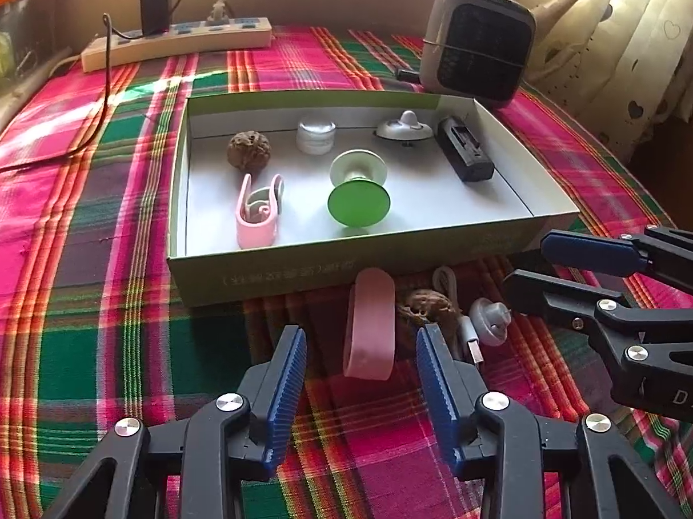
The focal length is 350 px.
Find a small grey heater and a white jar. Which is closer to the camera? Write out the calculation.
Small grey heater: at (477, 43), depth ≈ 30.1 cm
White jar: at (315, 135), depth ≈ 22.8 cm
Compare the depths: 22.8 < 30.1
Answer: white jar
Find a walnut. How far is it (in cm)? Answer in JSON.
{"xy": [248, 149], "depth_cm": 19.8}
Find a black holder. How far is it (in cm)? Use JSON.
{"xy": [466, 148], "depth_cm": 25.1}
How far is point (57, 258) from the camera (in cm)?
14.6
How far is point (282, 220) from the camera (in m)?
0.193
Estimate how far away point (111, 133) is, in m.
0.222
